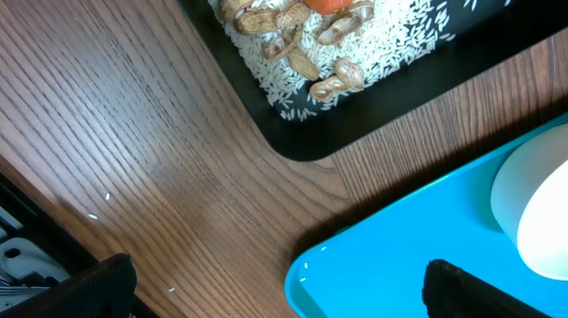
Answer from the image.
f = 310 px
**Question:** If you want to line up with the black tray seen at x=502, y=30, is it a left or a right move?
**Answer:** right

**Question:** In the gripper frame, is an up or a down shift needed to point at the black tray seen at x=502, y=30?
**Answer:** up

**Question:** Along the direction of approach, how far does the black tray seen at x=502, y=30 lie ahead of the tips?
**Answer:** 12 cm

